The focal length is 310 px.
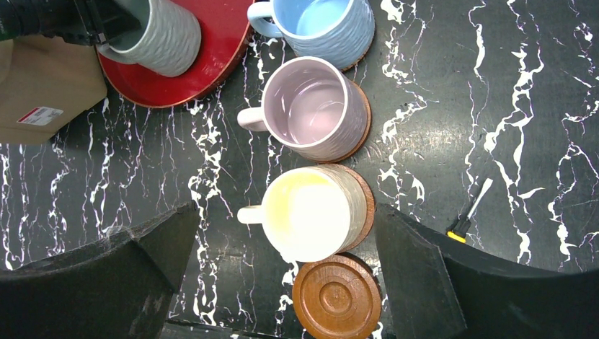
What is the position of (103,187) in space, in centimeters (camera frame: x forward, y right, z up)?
(53.2, -33.7, -3.0)

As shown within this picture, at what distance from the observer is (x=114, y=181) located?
0.52 metres

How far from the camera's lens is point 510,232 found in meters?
0.32

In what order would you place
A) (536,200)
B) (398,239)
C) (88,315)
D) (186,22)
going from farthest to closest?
(186,22), (536,200), (398,239), (88,315)

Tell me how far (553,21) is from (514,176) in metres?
0.16

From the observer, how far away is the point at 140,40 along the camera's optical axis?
1.281ft

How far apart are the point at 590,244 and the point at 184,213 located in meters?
0.37

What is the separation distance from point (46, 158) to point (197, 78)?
1.212ft

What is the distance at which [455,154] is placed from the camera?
1.126 feet

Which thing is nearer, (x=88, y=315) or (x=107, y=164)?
(x=88, y=315)

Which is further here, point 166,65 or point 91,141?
point 91,141

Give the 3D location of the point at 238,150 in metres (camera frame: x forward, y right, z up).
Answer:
(0.441, -0.086, 0.027)

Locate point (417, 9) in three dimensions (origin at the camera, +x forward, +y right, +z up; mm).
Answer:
(363, 138, 186)

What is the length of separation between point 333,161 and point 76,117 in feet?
1.60

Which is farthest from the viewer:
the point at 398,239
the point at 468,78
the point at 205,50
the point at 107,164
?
the point at 107,164

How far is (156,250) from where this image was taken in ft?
0.34

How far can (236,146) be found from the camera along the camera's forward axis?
442mm

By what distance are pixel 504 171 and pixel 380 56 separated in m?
0.19

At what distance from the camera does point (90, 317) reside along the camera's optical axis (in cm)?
7.2

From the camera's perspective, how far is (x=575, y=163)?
1.000 feet

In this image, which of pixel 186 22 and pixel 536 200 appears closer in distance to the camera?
pixel 536 200

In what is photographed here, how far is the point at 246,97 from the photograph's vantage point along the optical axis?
44.0cm

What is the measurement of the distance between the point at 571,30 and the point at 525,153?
5.05 inches
